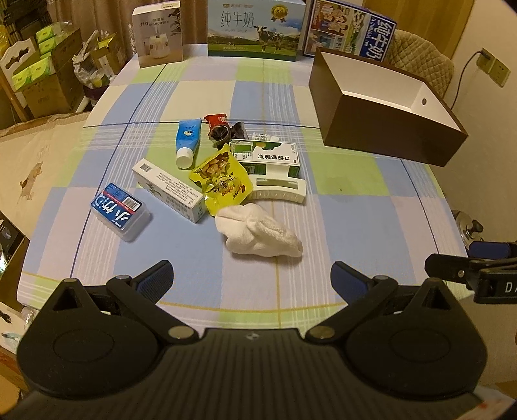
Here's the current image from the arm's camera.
Getting the white hair clip to the blue tube means moving it which way on screen, right or left?
left
In relation to the open brown box at pixel (381, 129), is the white hair clip right or left in the image?
left
To get to the rolled white cloth at pixel (258, 234), what vertical direction in the photo does the open brown box at pixel (381, 129) need to move in?
down
To get to the long white box at pixel (170, 191), which way along the depth axis does the humidifier box at pixel (158, 35) move, closer to the camera or farther from it?
closer
Would getting the rolled white cloth at pixel (258, 234) to the humidifier box at pixel (158, 35) involve moving it closer to the camera or farther from the camera?
farther
Someone wants to drag the green-white box at pixel (268, 158) to the blue-labelled plastic case at pixel (119, 212). Do they drag it right or left in the picture?
left
